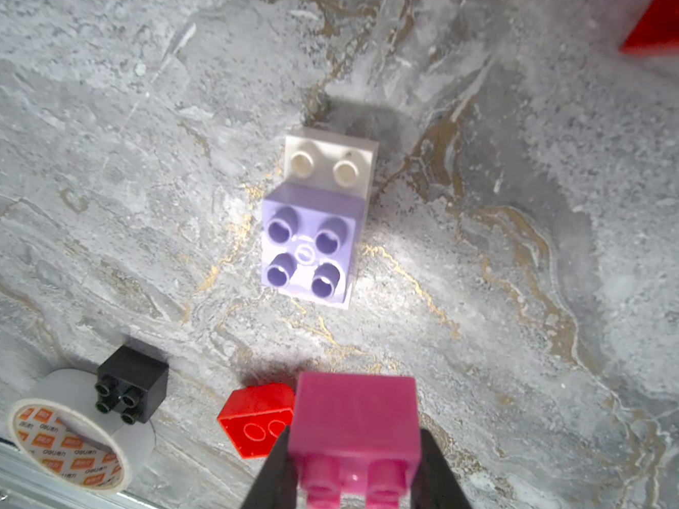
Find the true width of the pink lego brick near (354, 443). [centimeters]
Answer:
Looks like 3.1 centimeters.
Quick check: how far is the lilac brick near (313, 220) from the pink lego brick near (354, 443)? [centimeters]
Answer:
It's about 6.2 centimeters.
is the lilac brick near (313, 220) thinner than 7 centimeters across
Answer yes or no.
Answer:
Yes.
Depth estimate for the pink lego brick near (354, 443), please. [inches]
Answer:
Roughly 3.2 inches from the viewpoint.
